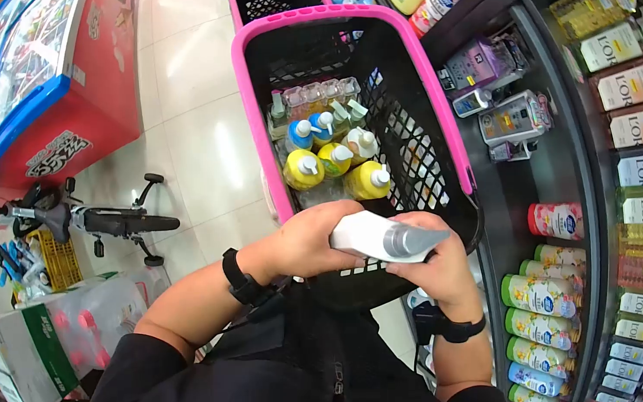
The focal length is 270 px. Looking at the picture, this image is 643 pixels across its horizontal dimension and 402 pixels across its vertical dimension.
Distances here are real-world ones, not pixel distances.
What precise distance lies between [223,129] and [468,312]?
1741mm

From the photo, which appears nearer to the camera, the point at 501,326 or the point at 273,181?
the point at 273,181

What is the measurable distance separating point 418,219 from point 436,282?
81 mm

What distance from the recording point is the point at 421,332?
32.7 centimetres

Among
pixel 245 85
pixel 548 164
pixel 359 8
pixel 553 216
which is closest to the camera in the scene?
pixel 245 85

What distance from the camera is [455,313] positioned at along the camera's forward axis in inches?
11.76

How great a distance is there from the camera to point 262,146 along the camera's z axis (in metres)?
0.40

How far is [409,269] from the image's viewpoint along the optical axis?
0.30 metres

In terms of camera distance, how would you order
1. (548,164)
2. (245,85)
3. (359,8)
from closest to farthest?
(245,85)
(359,8)
(548,164)

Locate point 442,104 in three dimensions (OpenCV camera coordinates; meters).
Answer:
(0.238, -0.191, 0.465)

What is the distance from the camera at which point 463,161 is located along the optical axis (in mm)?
467

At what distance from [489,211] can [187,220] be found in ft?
4.07

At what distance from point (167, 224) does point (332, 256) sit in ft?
3.25

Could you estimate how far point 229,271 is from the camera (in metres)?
0.31

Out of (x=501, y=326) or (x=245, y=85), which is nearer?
(x=245, y=85)

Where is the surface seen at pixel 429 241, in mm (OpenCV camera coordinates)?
(108, 41, 251)

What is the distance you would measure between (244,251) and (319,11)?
0.46 meters

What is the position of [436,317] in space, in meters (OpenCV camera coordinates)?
(0.155, 0.160, 0.315)

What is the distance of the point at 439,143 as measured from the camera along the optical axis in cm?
50.7

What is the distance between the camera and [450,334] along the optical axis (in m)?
0.31

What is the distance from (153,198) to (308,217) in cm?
118.8

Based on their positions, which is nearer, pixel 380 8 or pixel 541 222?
pixel 380 8

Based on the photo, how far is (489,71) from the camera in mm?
414
